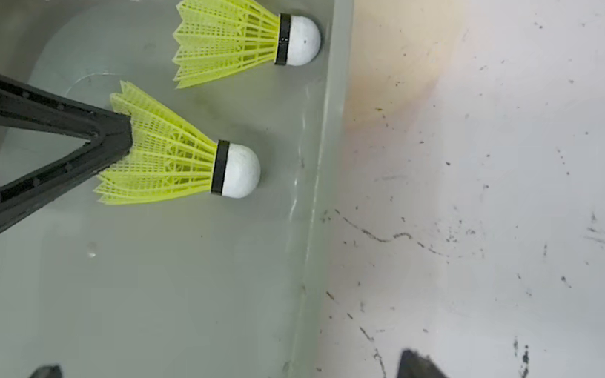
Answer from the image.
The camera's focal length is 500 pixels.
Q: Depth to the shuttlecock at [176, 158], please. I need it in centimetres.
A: Roughly 23.8 cm.
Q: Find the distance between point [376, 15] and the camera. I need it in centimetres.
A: Roughly 28.9 cm.
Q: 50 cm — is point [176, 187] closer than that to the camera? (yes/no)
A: Yes.
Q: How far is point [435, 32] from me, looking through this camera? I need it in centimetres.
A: Roughly 28.3 cm.
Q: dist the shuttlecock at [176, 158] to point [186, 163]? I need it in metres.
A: Roughly 0.005 m.
